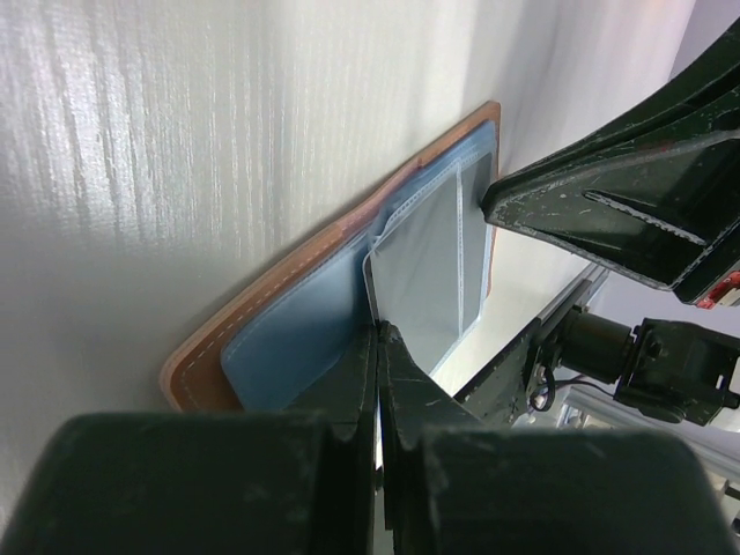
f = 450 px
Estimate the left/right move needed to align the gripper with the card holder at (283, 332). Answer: Left 24 millimetres
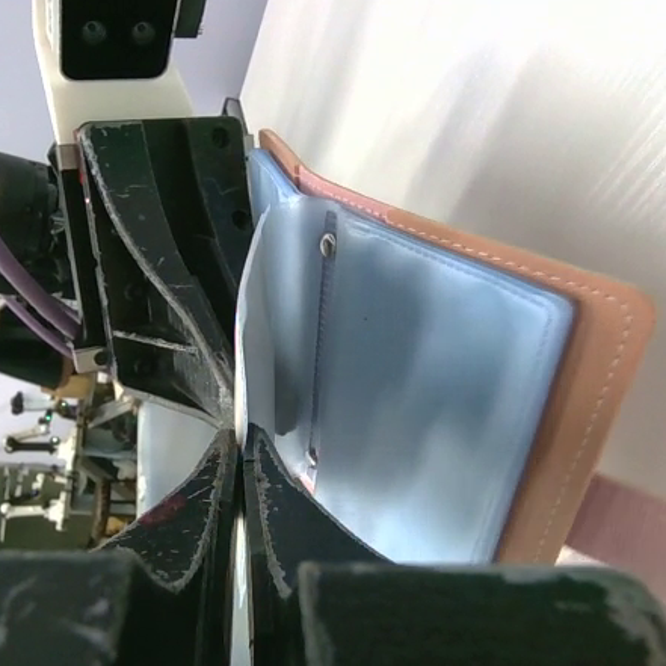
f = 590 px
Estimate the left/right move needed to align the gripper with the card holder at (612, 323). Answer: Right 63 millimetres
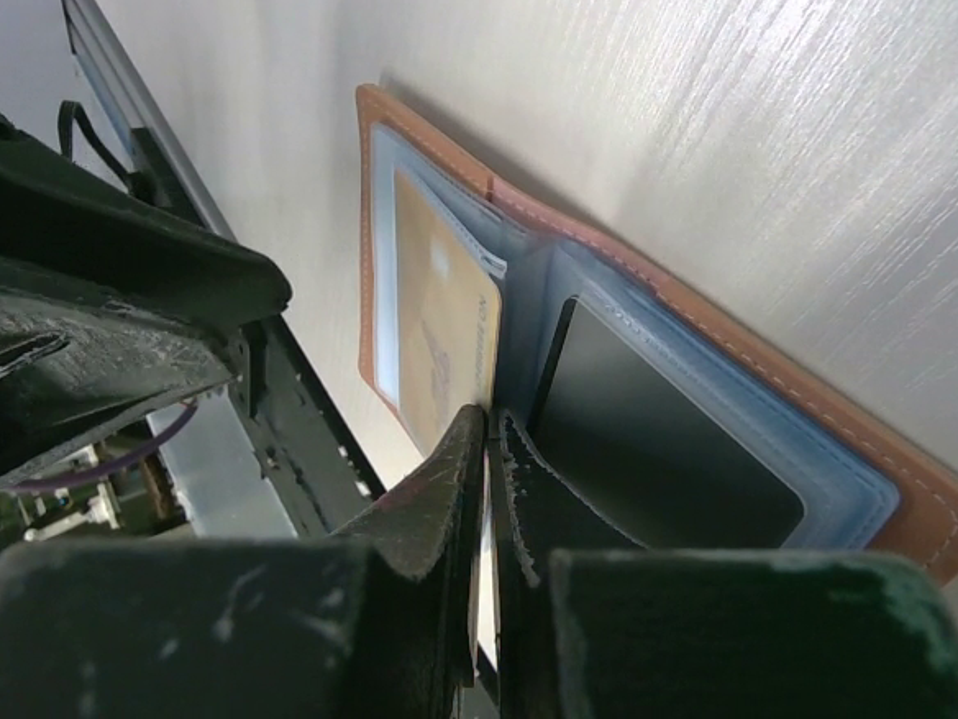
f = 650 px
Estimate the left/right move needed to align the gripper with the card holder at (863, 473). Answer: Right 54 millimetres
